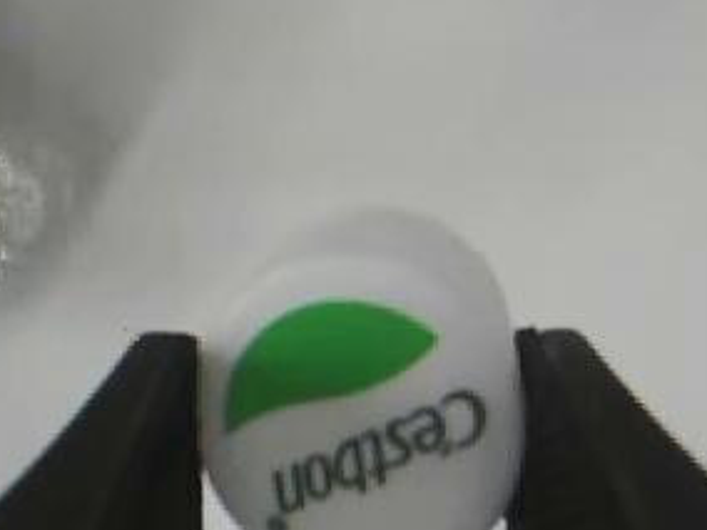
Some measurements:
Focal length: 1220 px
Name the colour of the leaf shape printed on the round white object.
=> Bright green
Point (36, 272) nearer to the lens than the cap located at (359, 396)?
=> No
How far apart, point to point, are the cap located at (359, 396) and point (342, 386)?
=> 0.2 cm
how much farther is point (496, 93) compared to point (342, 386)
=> 19.4 cm
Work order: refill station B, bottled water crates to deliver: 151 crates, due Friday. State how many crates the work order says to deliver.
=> The work order says to deliver 151 crates.
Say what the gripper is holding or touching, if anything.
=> The gripper's dark fingers appear to be closed around a round white bottle cap.
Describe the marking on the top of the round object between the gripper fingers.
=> It has a leaf shape with the word "C'estbon" printed upside down beneath it.
